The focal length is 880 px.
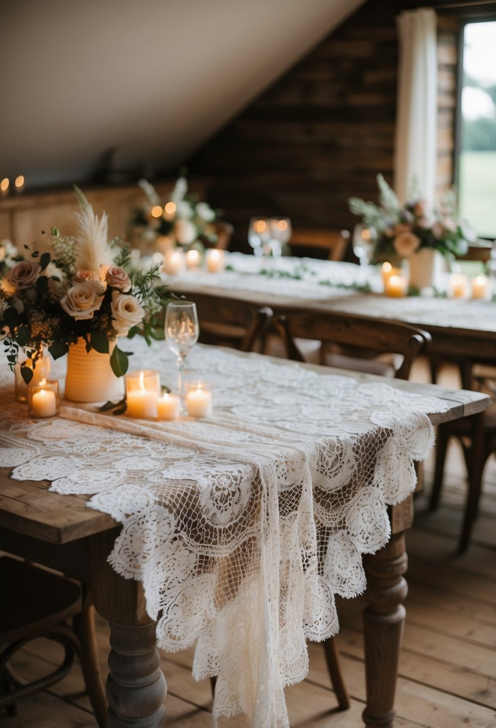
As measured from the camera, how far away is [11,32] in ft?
13.6

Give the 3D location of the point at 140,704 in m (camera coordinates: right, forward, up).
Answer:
(-0.17, 1.39, -0.54)

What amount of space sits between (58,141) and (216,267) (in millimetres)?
1988

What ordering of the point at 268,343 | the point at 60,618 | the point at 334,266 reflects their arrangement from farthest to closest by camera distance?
the point at 268,343 → the point at 334,266 → the point at 60,618

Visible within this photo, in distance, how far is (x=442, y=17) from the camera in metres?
5.34

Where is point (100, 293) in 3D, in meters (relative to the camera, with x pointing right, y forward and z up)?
(-0.30, 1.79, 0.14)

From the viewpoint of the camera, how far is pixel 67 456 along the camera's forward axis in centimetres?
158

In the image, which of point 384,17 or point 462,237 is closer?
point 462,237

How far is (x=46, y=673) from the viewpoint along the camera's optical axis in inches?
89.3

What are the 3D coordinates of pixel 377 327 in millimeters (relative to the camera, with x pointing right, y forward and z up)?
(348, 2355, 99)

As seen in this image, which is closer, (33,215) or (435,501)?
(435,501)

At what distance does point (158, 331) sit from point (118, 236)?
24 centimetres

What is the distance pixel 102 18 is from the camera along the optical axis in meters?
4.40

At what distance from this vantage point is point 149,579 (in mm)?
1319

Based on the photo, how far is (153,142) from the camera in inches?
240

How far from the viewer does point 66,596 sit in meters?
1.79

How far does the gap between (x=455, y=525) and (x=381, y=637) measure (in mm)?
1401

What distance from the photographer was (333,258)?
432cm

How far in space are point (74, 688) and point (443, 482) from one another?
1852mm

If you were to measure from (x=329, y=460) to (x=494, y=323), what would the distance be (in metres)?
1.45

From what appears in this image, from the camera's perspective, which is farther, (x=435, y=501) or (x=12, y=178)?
(x=12, y=178)

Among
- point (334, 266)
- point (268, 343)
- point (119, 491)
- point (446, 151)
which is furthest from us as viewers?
point (446, 151)

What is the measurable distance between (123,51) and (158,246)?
131cm
